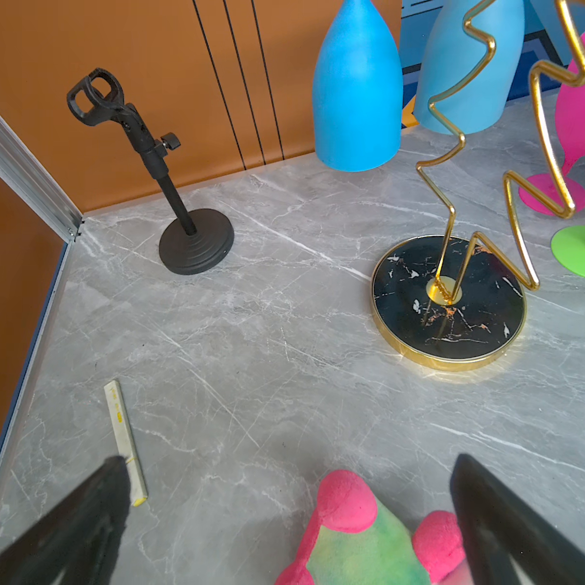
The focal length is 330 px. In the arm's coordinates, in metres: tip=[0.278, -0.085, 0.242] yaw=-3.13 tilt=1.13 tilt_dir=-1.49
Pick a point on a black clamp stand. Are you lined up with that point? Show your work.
Black clamp stand: at (197, 240)
Where the gripper would land if it went straight down: (324, 521)
Offset right in the picture ≈ -0.159 m
Offset up in the picture ≈ 0.316 m
Picture right, in the arm's axes = (cos(yaw), sin(yaw)) = (cos(-3.13), sin(-3.13)) = (-1.000, -0.012)
Picture up, in the arm's axes = (-sin(yaw), cos(yaw)) = (0.012, -1.000)
Move = offset right × picture right + offset up × picture up = -0.159 × (-1.000, -0.012) + 0.316 × (0.012, -1.000) = (0.163, -0.314) m
New position = tip + move = (0.278, -0.085) + (0.163, -0.314) = (0.441, -0.399) m
Distance to move = √(0.163² + (-0.314)²) = 0.354 m
Lined up (within 0.02 m)? 0.354 ≥ 0.02, so no
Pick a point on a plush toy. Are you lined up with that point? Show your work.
Plush toy: at (359, 547)
Where the gripper would land if it went straight down: (324, 521)
Offset right in the picture ≈ 0.022 m
Offset up in the picture ≈ -0.013 m
Picture right, in the arm's axes = (cos(yaw), sin(yaw)) = (cos(-3.13), sin(-3.13)) = (-1.000, -0.012)
Picture up, in the arm's axes = (-sin(yaw), cos(yaw)) = (0.012, -1.000)
Move = offset right × picture right + offset up × picture up = 0.022 × (-1.000, -0.012) + (-0.013) × (0.012, -1.000) = (-0.022, 0.013) m
New position = tip + move = (0.278, -0.085) + (-0.022, 0.013) = (0.256, -0.072) m
Distance to move = √((-0.022)² + 0.013²) = 0.026 m
Lined up (within 0.02 m)? 0.026 ≥ 0.02, so no
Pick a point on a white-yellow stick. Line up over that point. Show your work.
White-yellow stick: at (112, 391)
Where the gripper would land if it went straight down: (324, 521)
Offset right in the picture ≈ -0.235 m
Offset up in the picture ≈ 0.125 m
Picture right, in the arm's axes = (cos(yaw), sin(yaw)) = (cos(-3.13), sin(-3.13)) = (-1.000, -0.012)
Picture up, in the arm's axes = (-sin(yaw), cos(yaw)) = (0.012, -1.000)
Move = offset right × picture right + offset up × picture up = -0.235 × (-1.000, -0.012) + 0.125 × (0.012, -1.000) = (0.236, -0.122) m
New position = tip + move = (0.278, -0.085) + (0.236, -0.122) = (0.514, -0.207) m
Distance to move = √(0.236² + (-0.122)²) = 0.266 m
Lined up before the move (within 0.02 m)? 0.266 ≥ 0.02, so no
